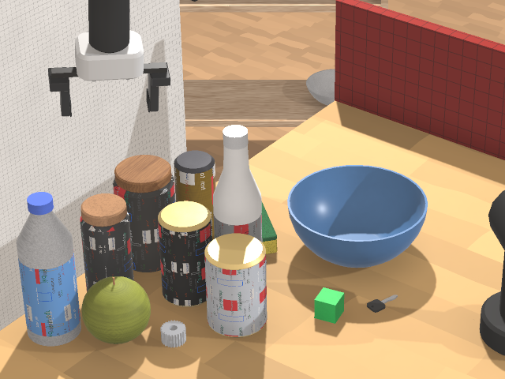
Say the depth of the gear at column 173, row 333. Tell me briefly.
Estimated at 5.9 feet.
distance from camera to the spot at pixel column 355, row 229? Tell me briefly.
About 6.6 feet from the camera.
How far away from the viewer does the spot at pixel column 52, row 61 sit? Tell me briefly.
Around 7.4 feet.
How far back from the lens is the can at column 184, row 252? Tell me briefly.
It's about 6.0 feet away.
From the camera's point of view, is the spot at pixel column 162, row 287 more than 10 feet away?
no
Looking at this photo, is the jar at column 106, row 238 farther from the camera than the spot at pixel column 331, row 132?
no
How far apart, point to point, are the can at column 184, row 252 and the gear at column 173, row 333? Tell me briefly.
About 0.3 feet, straight-line.
